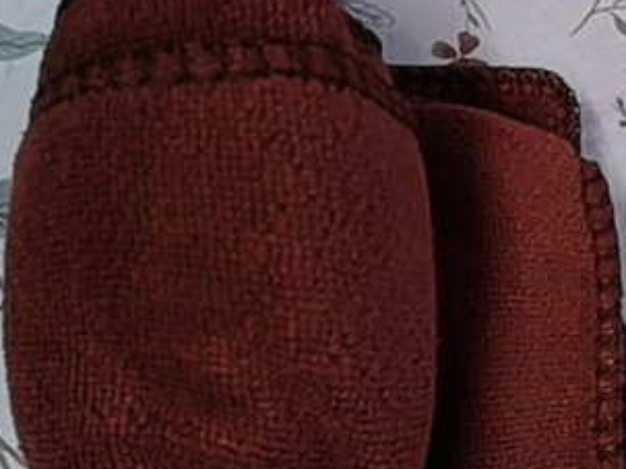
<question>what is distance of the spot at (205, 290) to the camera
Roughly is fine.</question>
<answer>3 inches</answer>
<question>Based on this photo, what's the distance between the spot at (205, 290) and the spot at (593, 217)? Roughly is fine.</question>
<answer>3 inches</answer>
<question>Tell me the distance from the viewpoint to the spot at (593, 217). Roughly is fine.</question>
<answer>5 inches</answer>
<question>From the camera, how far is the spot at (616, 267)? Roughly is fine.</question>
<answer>5 inches</answer>
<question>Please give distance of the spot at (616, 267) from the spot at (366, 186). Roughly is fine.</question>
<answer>3 inches</answer>
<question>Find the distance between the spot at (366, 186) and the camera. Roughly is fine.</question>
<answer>3 inches</answer>
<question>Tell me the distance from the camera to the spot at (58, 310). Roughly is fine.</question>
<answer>3 inches</answer>
